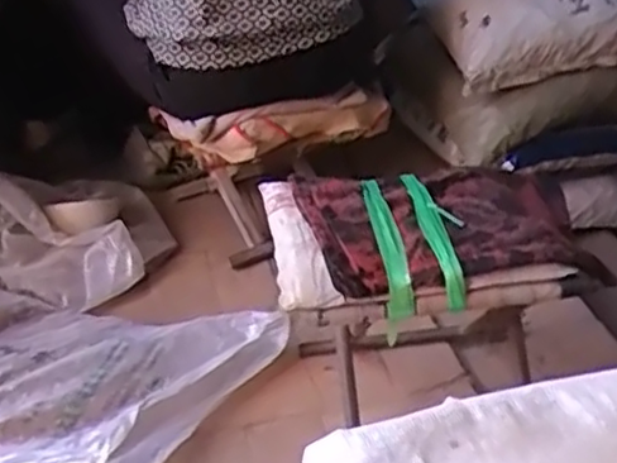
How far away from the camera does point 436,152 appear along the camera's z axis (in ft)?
6.072

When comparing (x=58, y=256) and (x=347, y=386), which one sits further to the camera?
(x=58, y=256)

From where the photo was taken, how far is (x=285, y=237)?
3.364 ft

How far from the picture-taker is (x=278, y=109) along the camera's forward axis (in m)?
1.475

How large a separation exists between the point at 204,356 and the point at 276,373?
127mm

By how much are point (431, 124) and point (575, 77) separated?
0.354 m

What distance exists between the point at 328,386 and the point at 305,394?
0.039 m

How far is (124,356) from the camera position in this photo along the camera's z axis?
3.907ft

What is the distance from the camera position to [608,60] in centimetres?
166.9

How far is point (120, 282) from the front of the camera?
144.9 cm

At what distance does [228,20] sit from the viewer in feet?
4.623

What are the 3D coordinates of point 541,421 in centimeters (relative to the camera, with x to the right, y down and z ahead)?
(18.1, 14.8, 63.2)

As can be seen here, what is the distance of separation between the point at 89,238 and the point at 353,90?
578 mm

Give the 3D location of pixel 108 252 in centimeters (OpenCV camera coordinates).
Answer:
(-36.3, 3.8, 143.4)

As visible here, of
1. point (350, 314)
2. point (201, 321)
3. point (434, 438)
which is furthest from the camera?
point (201, 321)

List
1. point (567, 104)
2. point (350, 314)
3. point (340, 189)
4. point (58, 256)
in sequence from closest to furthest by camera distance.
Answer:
1. point (350, 314)
2. point (340, 189)
3. point (58, 256)
4. point (567, 104)

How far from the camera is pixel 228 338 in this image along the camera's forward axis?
125.1 centimetres

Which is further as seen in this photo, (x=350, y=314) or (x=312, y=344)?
(x=312, y=344)

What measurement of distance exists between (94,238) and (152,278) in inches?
5.15

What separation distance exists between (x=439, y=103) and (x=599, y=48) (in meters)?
0.347

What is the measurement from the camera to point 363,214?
3.500 feet

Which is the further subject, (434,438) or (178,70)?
(178,70)

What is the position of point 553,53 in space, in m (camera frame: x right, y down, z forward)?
(0.487, -0.354, 1.620)
